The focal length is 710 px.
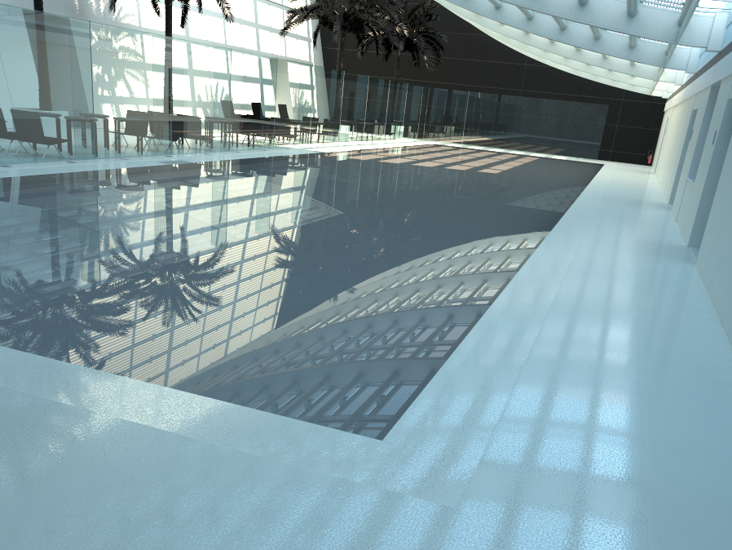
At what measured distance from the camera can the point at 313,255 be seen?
8.63 meters

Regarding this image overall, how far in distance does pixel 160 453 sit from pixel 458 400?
200cm

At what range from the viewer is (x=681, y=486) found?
11.9 feet

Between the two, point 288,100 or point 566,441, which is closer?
point 566,441

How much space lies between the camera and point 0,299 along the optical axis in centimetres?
572

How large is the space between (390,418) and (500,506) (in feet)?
3.65

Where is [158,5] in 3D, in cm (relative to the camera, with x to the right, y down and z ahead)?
(-721, -921, 2643)

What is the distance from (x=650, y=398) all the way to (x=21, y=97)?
12.7 m

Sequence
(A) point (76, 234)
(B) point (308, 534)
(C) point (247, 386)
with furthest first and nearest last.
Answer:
(A) point (76, 234) > (C) point (247, 386) > (B) point (308, 534)

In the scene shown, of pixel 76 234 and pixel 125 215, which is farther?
pixel 125 215

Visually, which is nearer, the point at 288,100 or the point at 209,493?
the point at 209,493

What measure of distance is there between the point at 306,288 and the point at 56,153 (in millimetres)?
9728

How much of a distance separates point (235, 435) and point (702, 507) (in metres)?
2.43

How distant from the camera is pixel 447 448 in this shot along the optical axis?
3861 mm

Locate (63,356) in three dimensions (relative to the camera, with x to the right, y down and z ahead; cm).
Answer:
(-201, 53, 468)

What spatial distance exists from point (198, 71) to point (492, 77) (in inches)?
955

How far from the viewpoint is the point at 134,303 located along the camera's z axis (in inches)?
236

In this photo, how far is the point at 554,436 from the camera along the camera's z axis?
161 inches

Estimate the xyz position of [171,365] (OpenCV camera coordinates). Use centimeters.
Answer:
(-130, 60, 471)

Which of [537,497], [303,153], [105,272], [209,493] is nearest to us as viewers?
[209,493]

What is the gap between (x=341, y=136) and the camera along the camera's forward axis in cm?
2902

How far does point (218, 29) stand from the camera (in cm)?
3236

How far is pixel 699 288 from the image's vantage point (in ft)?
28.8
